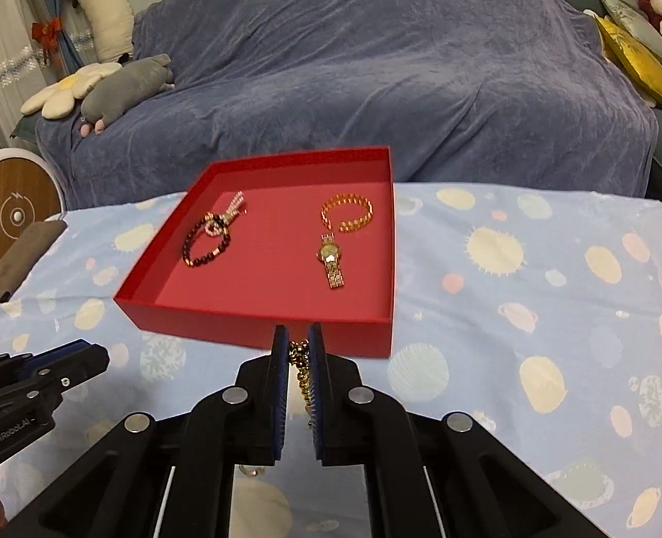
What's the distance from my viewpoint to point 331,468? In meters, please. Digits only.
0.182
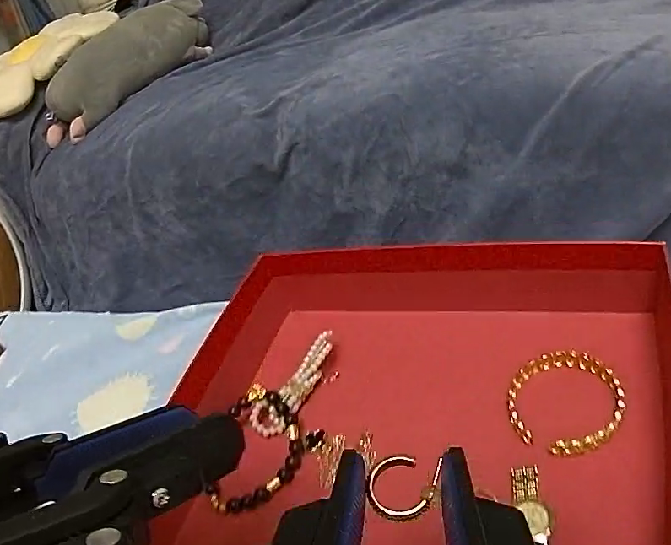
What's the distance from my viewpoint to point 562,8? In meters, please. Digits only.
0.733
